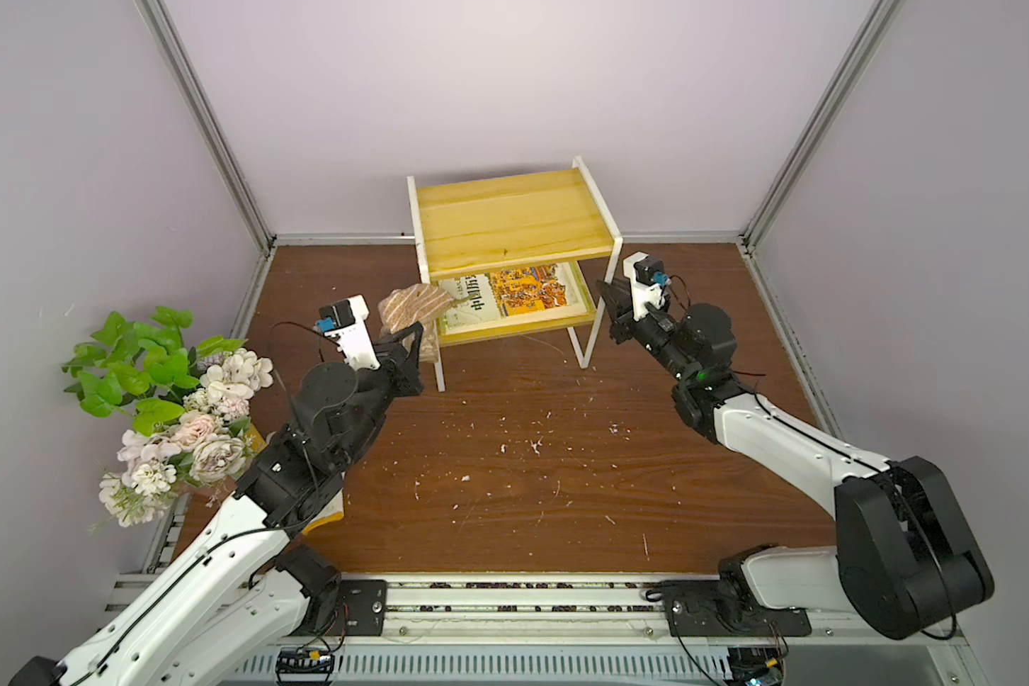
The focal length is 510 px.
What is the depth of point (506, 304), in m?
0.895
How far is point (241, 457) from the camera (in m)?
0.631
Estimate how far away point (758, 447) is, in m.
0.568
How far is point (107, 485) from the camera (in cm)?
67.2
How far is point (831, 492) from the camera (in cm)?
47.1
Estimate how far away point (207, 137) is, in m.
1.017
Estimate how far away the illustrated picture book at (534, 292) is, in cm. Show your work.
Physical span ≈ 14.8 cm
Endpoints: (493, 295), (575, 288)
Span in pixels = √((575 − 493)² + (295 − 288)²) = 82 px
Depth = focal length × physical span / span in pixels = 510 × 14.8 / 82 = 92.0 cm
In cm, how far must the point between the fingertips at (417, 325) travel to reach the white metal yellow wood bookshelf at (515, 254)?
17.7
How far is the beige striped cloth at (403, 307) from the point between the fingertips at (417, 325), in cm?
4.0
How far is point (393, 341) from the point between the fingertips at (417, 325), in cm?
7.2
